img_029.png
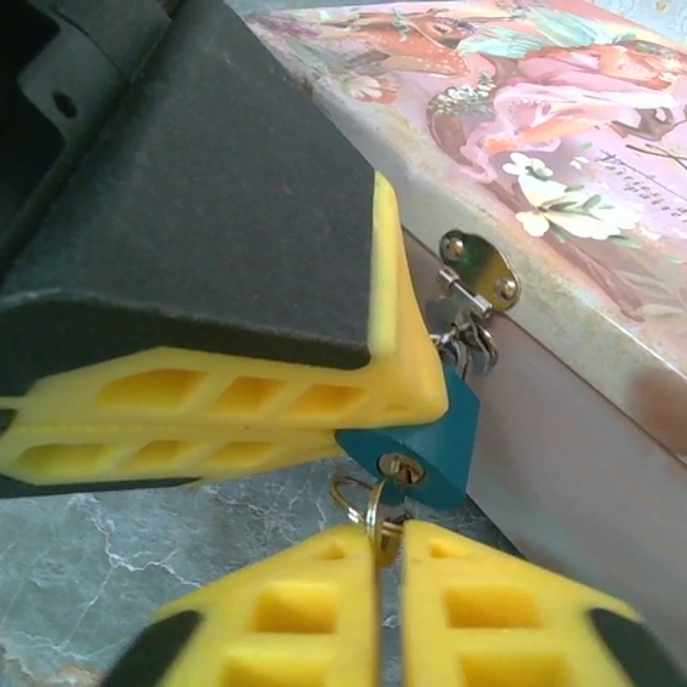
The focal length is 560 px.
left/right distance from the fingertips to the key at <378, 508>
0.3 cm to the left, roughly.
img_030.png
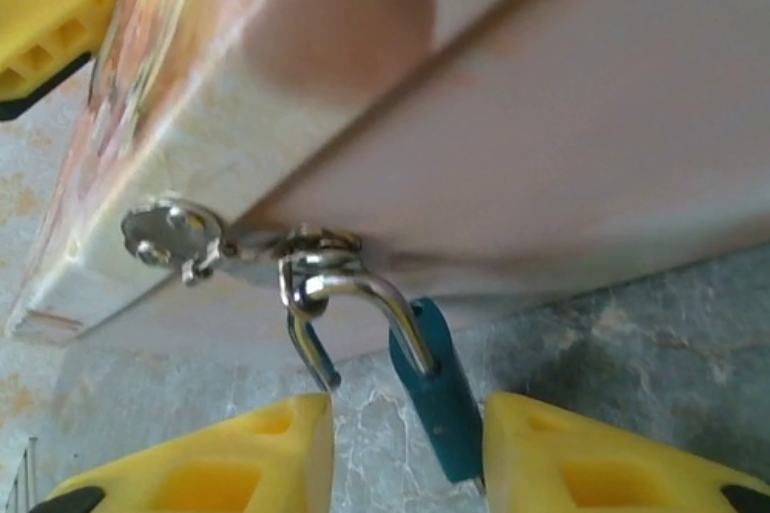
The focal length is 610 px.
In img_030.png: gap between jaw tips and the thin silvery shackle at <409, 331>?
The fingertips are 1.4 cm from the thin silvery shackle at <409, 331>.
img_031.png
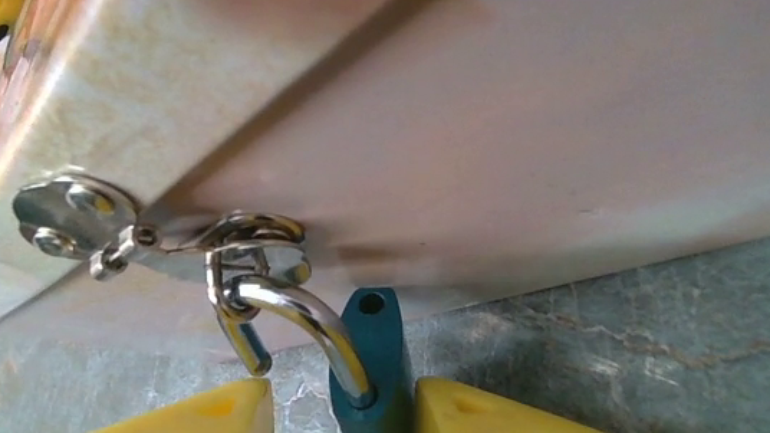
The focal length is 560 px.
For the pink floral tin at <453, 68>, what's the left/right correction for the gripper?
It's 0.9 cm to the right.
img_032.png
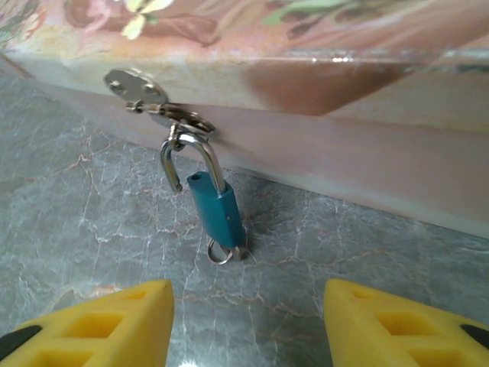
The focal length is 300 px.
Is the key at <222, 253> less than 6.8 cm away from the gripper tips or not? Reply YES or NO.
YES
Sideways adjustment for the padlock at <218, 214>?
Looks like 1.1 cm to the left.
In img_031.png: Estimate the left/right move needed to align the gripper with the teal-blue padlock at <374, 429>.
Estimate: 0.4 cm to the right.
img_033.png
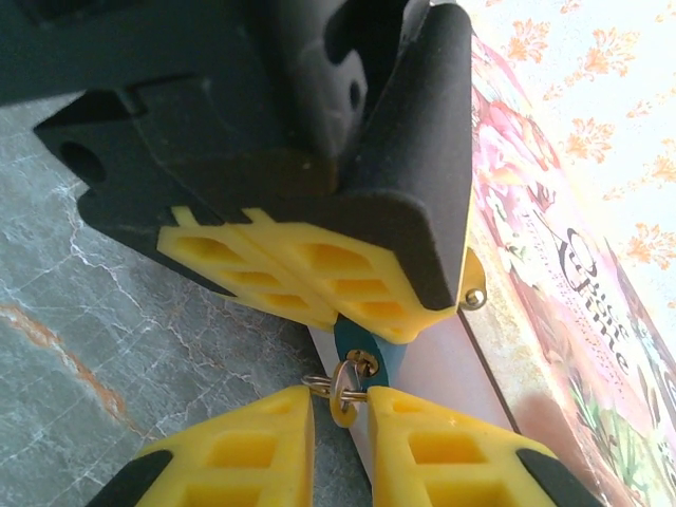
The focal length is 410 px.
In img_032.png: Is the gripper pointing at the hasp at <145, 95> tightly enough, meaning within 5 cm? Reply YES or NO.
NO
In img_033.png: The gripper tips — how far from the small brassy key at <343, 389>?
It measures 0.3 cm.
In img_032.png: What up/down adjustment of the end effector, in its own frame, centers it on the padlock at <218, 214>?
Move 1.4 cm up.
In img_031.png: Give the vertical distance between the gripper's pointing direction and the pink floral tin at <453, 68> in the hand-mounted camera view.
Go 6.1 cm up.
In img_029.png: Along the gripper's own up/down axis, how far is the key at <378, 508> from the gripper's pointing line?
Around 0.7 cm up, I think.
